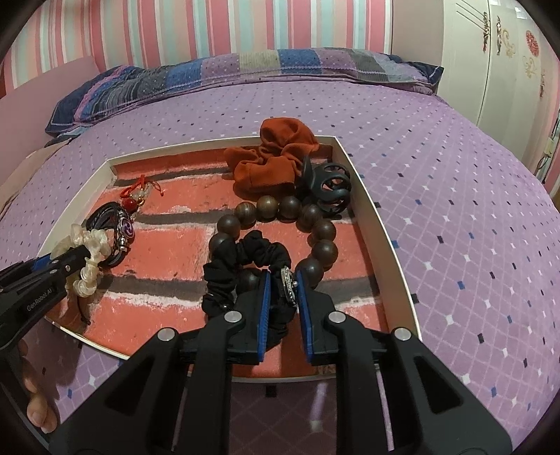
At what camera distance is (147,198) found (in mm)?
221

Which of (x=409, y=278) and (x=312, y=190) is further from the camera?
(x=312, y=190)

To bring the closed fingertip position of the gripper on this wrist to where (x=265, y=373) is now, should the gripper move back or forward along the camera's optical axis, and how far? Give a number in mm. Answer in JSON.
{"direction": "back", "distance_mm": 25}

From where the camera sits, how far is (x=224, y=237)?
0.514 feet

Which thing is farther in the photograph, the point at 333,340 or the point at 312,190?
the point at 312,190

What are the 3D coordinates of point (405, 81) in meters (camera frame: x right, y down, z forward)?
(0.595, -0.671, 0.728)

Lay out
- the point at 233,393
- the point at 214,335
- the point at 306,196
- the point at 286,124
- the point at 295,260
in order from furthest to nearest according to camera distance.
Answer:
the point at 286,124
the point at 306,196
the point at 295,260
the point at 233,393
the point at 214,335

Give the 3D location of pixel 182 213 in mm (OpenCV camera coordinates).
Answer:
(-96, -9, 200)

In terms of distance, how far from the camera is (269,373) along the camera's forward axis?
10.4 cm

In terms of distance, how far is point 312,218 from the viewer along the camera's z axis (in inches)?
6.79

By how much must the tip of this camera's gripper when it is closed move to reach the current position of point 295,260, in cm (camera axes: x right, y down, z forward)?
(1.1, -0.8, 3.3)

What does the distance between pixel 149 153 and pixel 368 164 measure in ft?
0.96

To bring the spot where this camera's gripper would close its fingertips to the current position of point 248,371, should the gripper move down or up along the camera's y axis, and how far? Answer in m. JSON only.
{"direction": "down", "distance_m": 0.051}

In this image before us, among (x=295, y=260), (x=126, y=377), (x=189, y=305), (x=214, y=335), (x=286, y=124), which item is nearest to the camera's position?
(x=126, y=377)

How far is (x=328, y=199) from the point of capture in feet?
0.56

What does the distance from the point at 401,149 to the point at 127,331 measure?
399 millimetres

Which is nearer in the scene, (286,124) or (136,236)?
(136,236)

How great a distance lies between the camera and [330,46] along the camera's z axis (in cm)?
107.2

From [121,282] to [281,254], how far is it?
0.14 meters

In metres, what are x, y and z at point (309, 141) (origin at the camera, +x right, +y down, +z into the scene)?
(0.031, -0.085, 0.215)

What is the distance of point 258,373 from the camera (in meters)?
0.10

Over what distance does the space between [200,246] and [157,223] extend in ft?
0.20

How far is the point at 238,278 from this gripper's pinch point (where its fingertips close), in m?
0.03

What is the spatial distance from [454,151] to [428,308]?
0.35 meters

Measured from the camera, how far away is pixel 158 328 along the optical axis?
0.396ft

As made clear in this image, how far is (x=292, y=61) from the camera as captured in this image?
0.70 m

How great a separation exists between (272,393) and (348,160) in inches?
8.16
